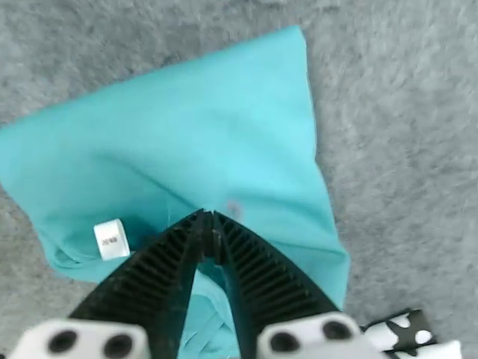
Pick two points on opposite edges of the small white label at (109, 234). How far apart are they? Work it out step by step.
True size: about 1.7 cm
Edge pixels: (106, 222), (116, 257)
Apparent size = sqrt((116 - 106)^2 + (257 - 222)^2) = 36 px
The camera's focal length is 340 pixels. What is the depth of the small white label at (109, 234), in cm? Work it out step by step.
Depth = focal length * true size / apparent size = 340 * 1.7 / 36 = 16.1 cm
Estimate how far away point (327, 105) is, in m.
0.163
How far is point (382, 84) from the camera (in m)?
0.159
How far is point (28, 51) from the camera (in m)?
0.154
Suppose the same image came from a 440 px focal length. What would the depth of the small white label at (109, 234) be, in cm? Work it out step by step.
Depth = focal length * true size / apparent size = 440 * 1.7 / 36 = 20.8 cm
